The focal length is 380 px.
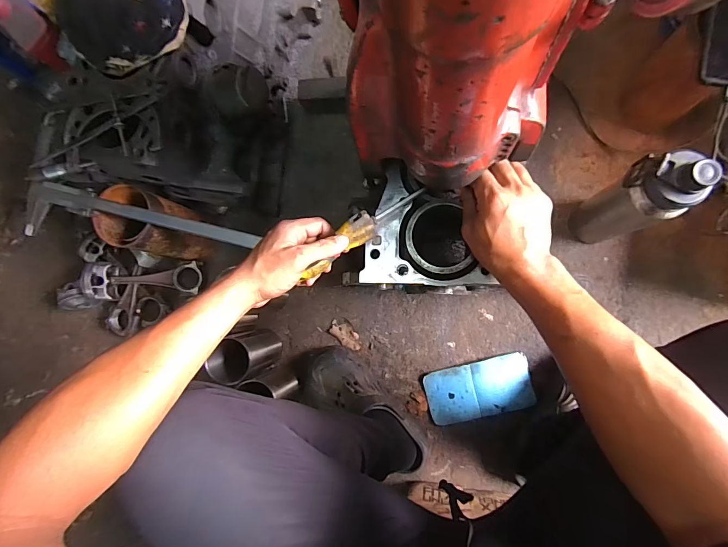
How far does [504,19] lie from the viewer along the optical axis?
0.525ft

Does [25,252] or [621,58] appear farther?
[25,252]

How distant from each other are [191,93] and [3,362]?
0.726 m

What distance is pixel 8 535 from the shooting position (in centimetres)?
23.9

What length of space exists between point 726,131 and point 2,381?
149.6 centimetres

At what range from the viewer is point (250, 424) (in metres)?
0.370

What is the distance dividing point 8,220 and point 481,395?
104.5cm

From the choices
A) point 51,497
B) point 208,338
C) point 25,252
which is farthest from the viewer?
point 25,252

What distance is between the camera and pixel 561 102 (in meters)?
0.701

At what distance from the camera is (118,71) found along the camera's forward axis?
54.2 centimetres

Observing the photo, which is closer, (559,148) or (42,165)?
(42,165)

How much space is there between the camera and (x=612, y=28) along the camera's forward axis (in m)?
0.708

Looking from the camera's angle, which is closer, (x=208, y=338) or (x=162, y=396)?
(x=162, y=396)

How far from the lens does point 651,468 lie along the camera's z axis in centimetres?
25.8

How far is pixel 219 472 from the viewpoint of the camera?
33.7 centimetres

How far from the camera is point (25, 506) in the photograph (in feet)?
0.821

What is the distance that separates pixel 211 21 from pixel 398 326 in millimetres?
568

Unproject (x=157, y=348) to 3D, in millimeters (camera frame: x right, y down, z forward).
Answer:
(-173, 64, 327)

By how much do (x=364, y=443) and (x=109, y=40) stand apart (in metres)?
0.645

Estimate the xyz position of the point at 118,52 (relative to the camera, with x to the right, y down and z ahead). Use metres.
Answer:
(-0.320, -0.286, 0.527)

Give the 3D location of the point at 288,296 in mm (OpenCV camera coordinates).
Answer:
(-145, 48, 754)

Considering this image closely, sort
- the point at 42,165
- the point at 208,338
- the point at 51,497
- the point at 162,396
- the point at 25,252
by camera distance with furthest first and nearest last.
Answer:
the point at 25,252 → the point at 42,165 → the point at 208,338 → the point at 162,396 → the point at 51,497

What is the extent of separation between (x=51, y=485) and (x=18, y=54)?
2.750 ft
